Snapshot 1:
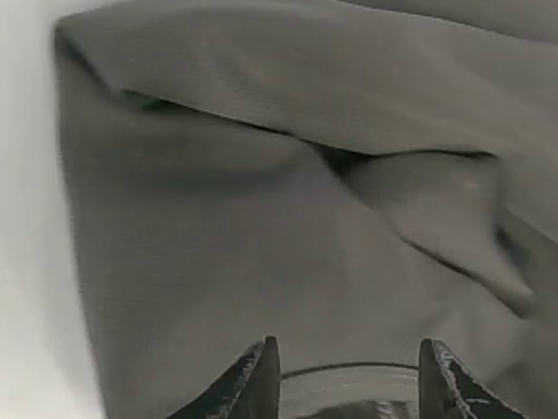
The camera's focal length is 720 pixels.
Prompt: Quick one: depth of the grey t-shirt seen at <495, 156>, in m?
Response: 0.196

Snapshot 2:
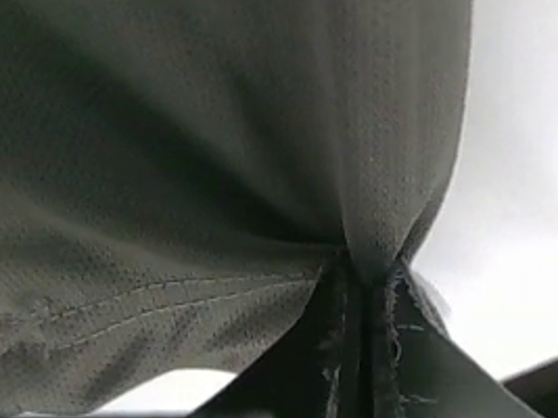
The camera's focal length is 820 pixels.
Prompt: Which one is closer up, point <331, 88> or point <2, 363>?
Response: point <331, 88>

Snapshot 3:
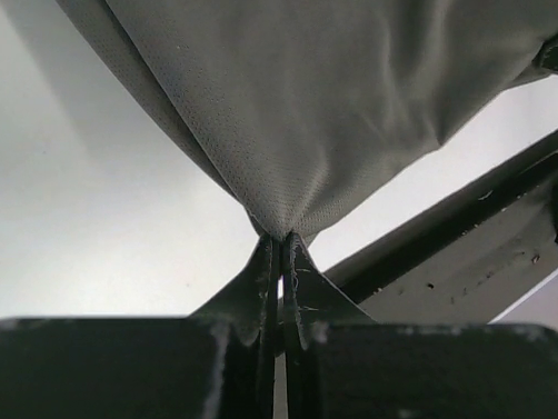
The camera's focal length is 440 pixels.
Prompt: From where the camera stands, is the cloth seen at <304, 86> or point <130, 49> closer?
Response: point <130, 49>

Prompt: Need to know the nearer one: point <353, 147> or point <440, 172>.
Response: point <353, 147>

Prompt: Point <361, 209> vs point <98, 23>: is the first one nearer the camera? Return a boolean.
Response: false

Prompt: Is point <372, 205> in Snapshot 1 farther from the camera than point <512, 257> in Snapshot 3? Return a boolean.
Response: false

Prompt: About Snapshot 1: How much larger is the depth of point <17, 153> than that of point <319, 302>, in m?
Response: 0.038

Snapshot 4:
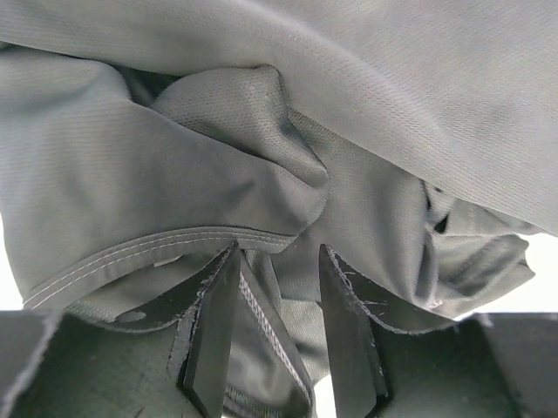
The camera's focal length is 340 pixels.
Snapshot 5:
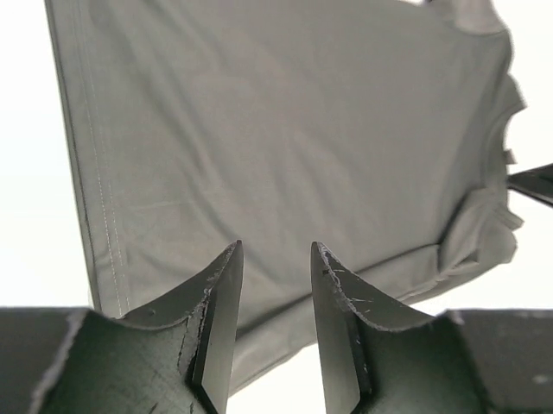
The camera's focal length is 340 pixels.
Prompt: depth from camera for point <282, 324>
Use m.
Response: 0.339

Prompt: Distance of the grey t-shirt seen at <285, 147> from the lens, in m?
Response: 0.337

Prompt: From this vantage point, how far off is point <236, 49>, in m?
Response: 0.307

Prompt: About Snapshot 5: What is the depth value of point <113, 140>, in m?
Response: 0.266

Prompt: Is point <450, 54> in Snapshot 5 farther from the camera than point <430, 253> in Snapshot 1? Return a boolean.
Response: true

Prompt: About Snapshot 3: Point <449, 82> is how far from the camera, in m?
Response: 0.210

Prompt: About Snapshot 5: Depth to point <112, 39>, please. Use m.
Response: 0.260

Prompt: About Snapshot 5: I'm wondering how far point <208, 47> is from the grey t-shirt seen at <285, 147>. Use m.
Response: 0.113

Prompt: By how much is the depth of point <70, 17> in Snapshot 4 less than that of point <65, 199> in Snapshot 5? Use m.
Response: 0.149

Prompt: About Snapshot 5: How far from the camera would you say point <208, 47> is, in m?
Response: 0.295

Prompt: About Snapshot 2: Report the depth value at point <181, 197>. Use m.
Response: 0.142

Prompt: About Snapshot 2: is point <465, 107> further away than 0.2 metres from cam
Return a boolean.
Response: false

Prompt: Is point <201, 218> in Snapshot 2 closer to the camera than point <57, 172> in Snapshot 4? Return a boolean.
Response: false

